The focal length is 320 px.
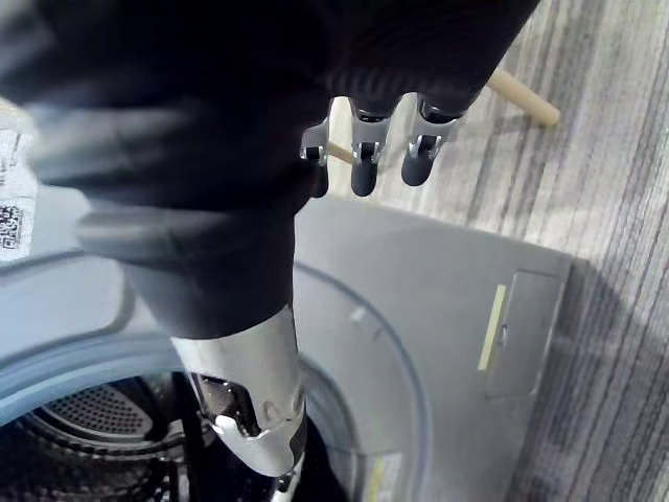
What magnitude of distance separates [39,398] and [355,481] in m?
0.268

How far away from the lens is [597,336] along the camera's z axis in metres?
0.380

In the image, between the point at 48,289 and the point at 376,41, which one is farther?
the point at 48,289

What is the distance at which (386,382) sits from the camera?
0.300m

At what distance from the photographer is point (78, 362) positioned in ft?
0.620

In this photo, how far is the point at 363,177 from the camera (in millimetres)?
175

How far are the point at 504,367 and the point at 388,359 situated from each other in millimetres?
180

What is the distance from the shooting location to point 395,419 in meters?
0.312

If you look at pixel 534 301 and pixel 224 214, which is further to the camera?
pixel 534 301

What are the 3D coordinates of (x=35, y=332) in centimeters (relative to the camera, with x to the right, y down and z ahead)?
(-16.5, 4.0, 17.7)

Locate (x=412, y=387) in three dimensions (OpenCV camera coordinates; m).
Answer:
(0.087, 0.126, 0.316)

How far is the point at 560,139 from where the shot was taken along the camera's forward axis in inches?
17.37

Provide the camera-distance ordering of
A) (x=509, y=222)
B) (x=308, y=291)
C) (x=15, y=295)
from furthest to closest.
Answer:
(x=509, y=222) > (x=308, y=291) > (x=15, y=295)

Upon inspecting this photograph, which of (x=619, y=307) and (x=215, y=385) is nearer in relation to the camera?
(x=215, y=385)

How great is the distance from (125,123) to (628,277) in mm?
497

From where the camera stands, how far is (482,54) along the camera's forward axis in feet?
0.205

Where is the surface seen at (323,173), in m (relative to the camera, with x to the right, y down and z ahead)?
(-0.001, -0.034, 0.120)

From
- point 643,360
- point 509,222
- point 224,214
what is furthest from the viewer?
point 509,222

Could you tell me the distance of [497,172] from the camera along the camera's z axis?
1.705ft

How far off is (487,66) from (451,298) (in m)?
0.283

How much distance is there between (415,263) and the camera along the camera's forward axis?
0.293 meters

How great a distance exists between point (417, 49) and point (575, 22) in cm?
59.2

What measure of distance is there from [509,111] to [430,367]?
44.3cm
